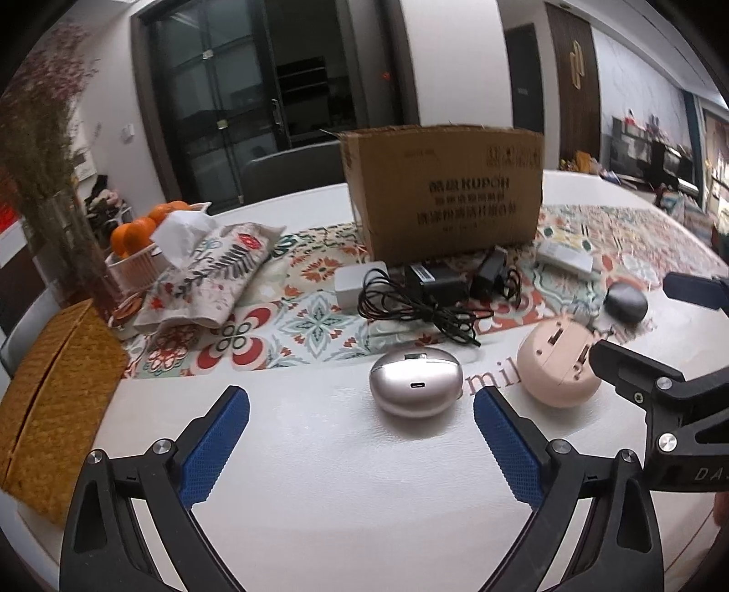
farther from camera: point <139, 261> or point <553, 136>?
Point <553, 136>.
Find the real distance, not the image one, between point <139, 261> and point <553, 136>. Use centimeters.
325.2 cm.
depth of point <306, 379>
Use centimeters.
21.6 cm.
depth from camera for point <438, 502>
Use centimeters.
13.0 cm.
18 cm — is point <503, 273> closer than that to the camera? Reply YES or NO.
NO.
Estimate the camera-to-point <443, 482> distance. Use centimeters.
13.9 cm.
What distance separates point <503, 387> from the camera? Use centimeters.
18.0 cm.
